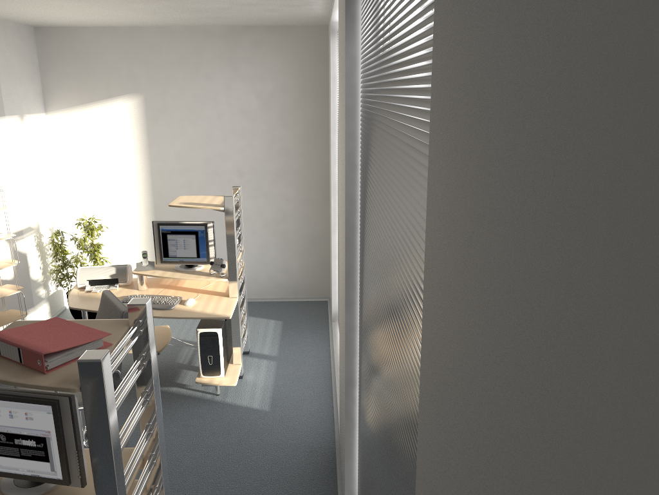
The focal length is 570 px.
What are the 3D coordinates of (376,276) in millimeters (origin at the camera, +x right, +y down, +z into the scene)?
(159, 97, 1940)

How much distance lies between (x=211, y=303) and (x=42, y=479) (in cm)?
244

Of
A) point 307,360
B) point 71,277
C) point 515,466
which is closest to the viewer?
point 515,466

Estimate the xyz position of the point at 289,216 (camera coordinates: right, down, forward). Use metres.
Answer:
(-0.44, -0.35, 6.38)

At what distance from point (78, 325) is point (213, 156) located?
14.1ft

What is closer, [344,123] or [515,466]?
[515,466]

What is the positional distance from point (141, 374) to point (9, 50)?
177 inches

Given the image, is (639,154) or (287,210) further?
(287,210)

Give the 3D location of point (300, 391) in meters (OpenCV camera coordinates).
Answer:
(-0.24, 1.16, 4.62)

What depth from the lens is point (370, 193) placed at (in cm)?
212

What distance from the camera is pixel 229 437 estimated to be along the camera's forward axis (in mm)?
4011

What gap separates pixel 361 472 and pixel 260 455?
4.18ft

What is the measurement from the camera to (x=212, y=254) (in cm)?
478

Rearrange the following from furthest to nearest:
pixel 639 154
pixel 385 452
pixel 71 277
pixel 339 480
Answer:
pixel 71 277 → pixel 339 480 → pixel 385 452 → pixel 639 154

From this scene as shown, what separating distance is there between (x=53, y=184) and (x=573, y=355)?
22.0 ft

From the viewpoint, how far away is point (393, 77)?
1.44 meters

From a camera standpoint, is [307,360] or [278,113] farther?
[278,113]

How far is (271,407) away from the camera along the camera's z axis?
4.40 metres

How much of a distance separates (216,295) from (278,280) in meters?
1.92

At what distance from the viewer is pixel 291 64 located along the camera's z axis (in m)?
5.95

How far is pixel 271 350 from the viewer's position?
17.6 ft

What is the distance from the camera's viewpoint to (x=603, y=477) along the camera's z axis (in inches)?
10.0

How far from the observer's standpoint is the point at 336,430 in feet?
13.2
